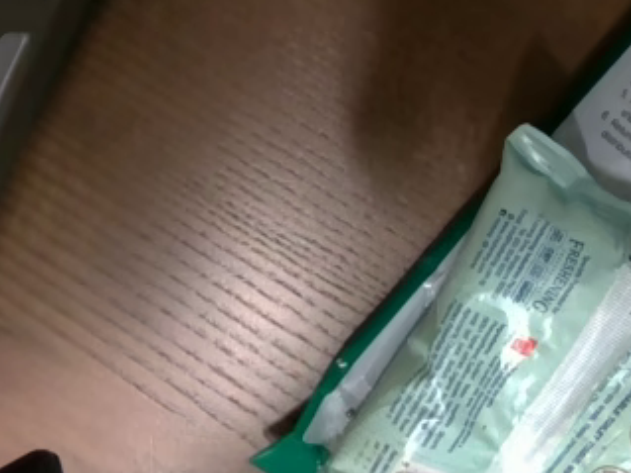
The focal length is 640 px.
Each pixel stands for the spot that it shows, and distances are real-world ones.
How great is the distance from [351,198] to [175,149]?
0.185ft

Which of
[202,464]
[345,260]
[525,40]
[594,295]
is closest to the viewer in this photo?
[594,295]

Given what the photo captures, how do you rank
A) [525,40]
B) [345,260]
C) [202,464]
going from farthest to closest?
1. [202,464]
2. [345,260]
3. [525,40]

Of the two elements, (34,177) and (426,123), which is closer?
(426,123)

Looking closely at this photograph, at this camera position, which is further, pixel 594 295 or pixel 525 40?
pixel 525 40

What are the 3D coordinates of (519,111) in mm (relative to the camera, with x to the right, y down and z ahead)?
(58, -35, 180)

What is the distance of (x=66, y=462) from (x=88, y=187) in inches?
4.08

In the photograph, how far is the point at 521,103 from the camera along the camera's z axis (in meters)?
0.18

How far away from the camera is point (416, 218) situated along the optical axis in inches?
7.57

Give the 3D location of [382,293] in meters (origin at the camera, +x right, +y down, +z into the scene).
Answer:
(0.021, 0.018, 0.199)

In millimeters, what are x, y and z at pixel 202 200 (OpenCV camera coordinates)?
(-35, -11, 204)

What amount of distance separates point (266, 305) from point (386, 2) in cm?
9.8

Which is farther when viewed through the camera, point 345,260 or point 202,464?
point 202,464

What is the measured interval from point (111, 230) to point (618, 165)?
0.504 ft

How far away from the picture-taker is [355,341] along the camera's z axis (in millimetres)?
203

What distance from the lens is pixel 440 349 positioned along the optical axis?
0.542 ft

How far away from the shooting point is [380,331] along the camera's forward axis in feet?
0.63

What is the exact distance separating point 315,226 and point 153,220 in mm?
53

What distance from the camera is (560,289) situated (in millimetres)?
155

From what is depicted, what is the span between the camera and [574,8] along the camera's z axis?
0.563 feet

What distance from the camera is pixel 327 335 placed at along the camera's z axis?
20.6 centimetres

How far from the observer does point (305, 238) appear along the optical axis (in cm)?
20.0

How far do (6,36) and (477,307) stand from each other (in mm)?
125
